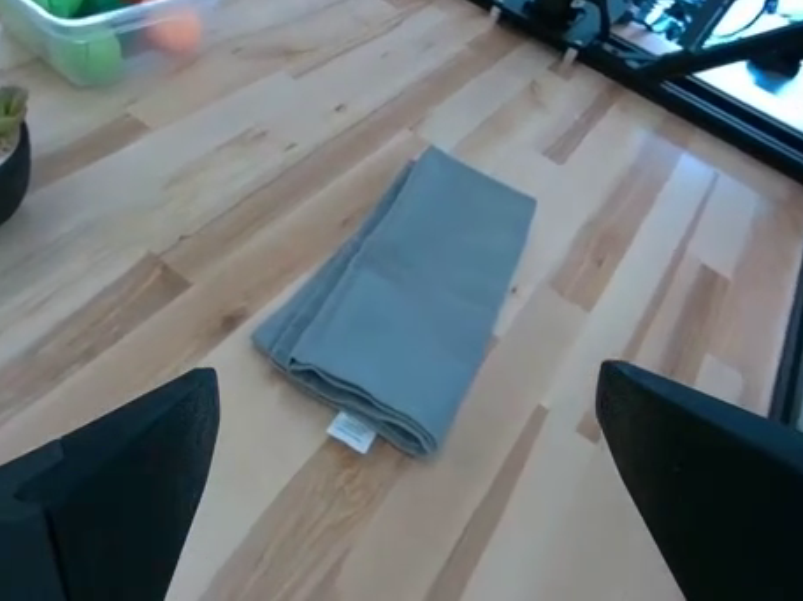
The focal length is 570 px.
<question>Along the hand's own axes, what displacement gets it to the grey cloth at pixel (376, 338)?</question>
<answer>right by 0.3 cm, down by 9.3 cm, forward by 22.5 cm</answer>
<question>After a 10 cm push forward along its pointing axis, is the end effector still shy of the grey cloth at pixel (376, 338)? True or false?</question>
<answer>true</answer>
